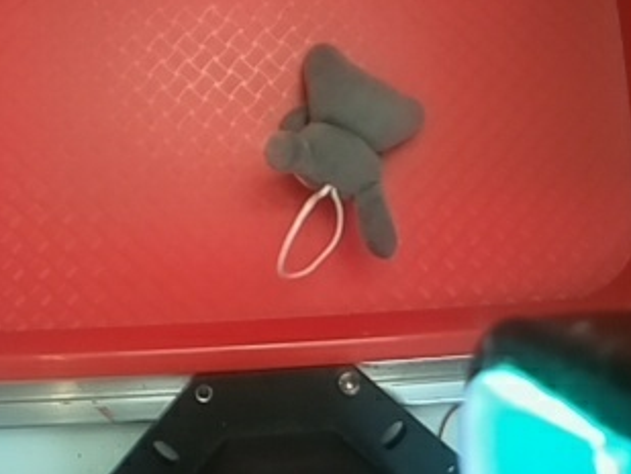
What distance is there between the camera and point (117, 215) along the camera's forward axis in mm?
290

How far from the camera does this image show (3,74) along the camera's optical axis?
0.927ft

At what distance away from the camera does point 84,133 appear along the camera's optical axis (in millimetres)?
288

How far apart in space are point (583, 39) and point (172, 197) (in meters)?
0.205

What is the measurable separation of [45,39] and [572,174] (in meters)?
0.248

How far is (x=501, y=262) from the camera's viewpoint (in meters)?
0.314

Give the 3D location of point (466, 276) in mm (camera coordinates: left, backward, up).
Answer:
(-67, -311, -18)

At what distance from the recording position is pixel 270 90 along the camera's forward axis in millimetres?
300

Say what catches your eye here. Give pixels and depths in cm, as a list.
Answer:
- red tray [203,297]: 29.4 cm

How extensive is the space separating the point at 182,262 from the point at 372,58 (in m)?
0.126

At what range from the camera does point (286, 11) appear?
30.1 cm

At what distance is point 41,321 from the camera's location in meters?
0.285

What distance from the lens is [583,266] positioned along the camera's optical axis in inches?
12.59

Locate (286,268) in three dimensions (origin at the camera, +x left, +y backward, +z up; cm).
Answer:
(1.2, -30.0, -1.4)

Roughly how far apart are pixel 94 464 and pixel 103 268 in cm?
8.9
